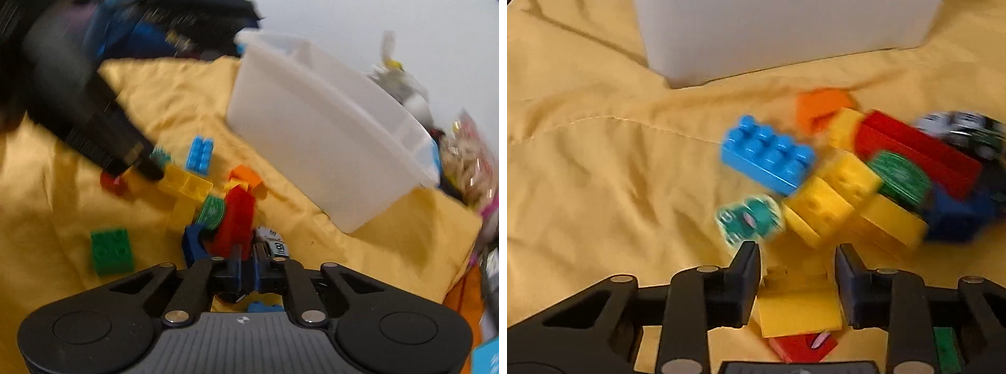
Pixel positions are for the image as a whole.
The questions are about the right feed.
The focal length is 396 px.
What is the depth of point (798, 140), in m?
0.234
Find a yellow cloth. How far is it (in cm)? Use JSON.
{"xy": [559, 160], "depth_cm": 20.5}
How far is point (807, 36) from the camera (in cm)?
26.5
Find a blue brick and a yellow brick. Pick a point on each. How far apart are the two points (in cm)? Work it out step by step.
Blue brick: at (768, 154), depth ≈ 20.2 cm
Yellow brick: at (800, 304), depth ≈ 14.7 cm
Difference in the image plane ≈ 6.2 cm
Depth difference = 20.2 - 14.7 = 5.5 cm
Distance = sqrt(difference in the image plane^2 + depth difference^2) = sqrt(6.2^2 + 5.5^2) = 8.3 cm
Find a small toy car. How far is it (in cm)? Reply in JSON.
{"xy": [960, 128], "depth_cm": 22.6}
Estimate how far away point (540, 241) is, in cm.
17.2
